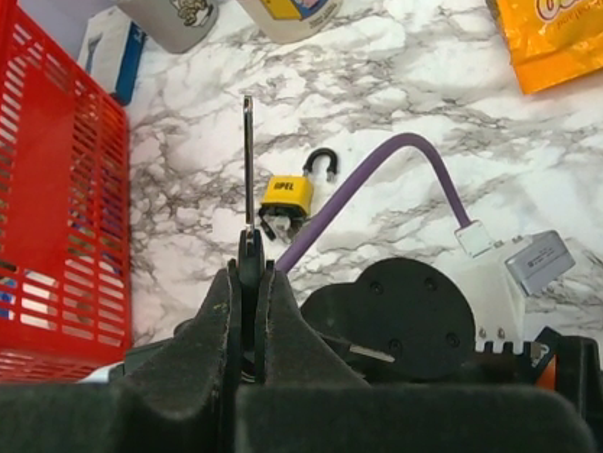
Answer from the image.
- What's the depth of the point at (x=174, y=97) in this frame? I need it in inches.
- around 30.5 in
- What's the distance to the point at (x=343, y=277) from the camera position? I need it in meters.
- around 0.536 m
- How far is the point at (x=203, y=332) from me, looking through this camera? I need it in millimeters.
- around 99 mm
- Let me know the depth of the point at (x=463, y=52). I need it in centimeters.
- around 56.4 cm
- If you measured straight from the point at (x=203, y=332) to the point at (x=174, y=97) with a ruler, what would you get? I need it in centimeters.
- around 72.1 cm
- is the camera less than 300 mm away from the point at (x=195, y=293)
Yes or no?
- no
